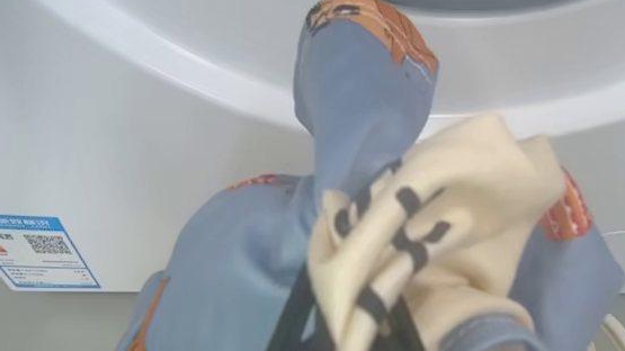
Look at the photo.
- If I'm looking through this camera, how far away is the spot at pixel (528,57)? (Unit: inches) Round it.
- 11 in
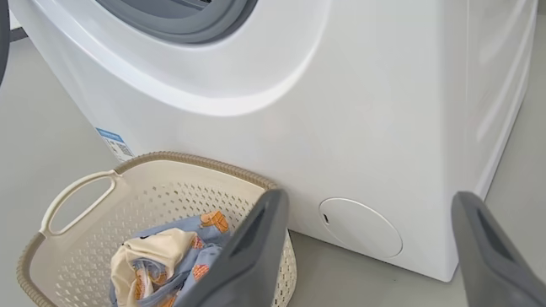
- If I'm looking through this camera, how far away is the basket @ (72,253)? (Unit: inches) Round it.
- 22 in
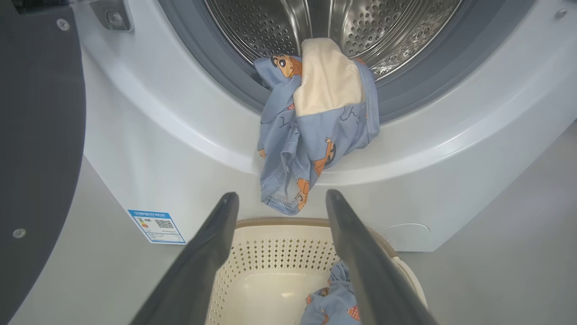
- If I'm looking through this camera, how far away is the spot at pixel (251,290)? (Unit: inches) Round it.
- 16 in
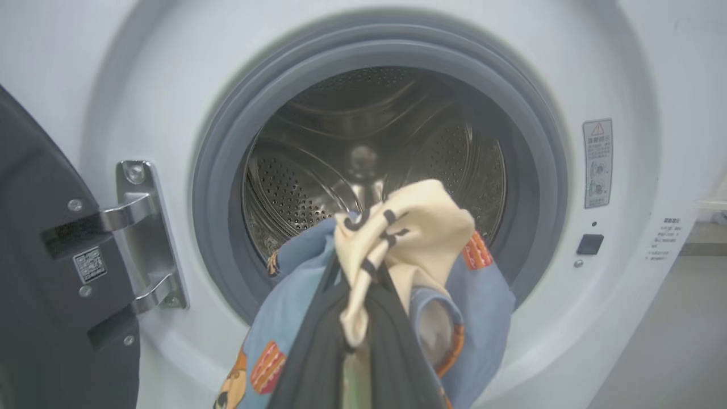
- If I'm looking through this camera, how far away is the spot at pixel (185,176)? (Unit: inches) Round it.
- 8 in
